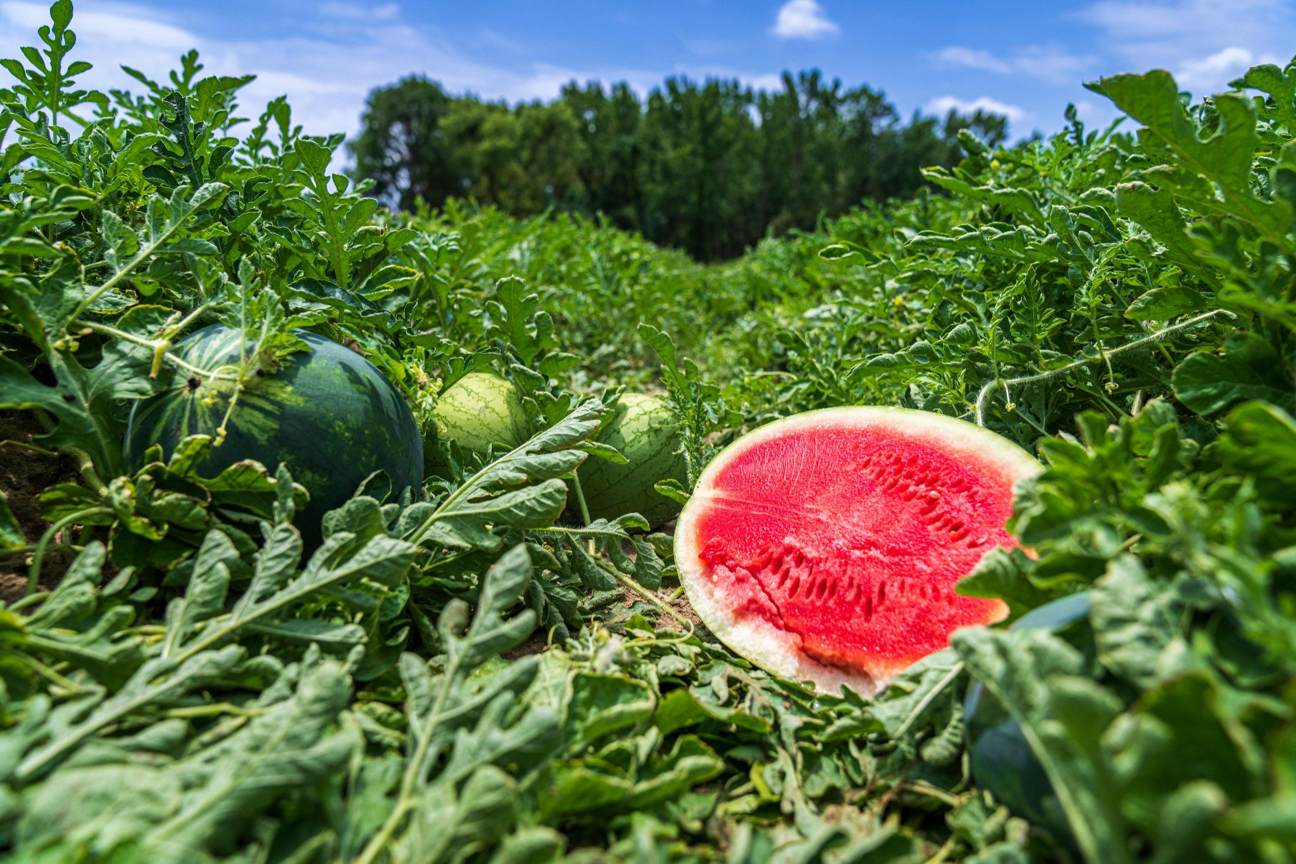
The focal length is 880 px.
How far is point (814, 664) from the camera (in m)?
0.616
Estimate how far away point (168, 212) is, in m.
0.609
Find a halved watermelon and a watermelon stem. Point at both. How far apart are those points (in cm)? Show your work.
Halved watermelon: at (847, 539), depth ≈ 68.2 cm
Watermelon stem: at (1081, 361), depth ≈ 67.0 cm
Gap in the image plane ≈ 22.3 cm
Depth gap = 68.2 - 67.0 = 1.2 cm
Distance = sqrt(gap in the image plane^2 + depth gap^2) = sqrt(22.3^2 + 1.2^2) = 22.3 cm
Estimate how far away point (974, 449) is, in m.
0.667
